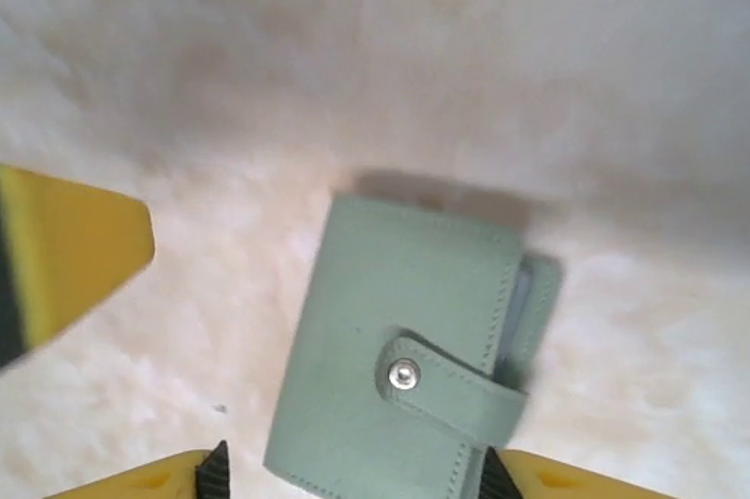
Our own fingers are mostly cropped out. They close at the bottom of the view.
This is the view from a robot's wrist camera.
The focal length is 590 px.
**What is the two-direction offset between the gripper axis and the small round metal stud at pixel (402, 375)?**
Go 1.6 cm right and 4.4 cm down.

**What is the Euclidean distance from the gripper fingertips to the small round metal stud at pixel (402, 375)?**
Around 9.7 cm, I'd say.

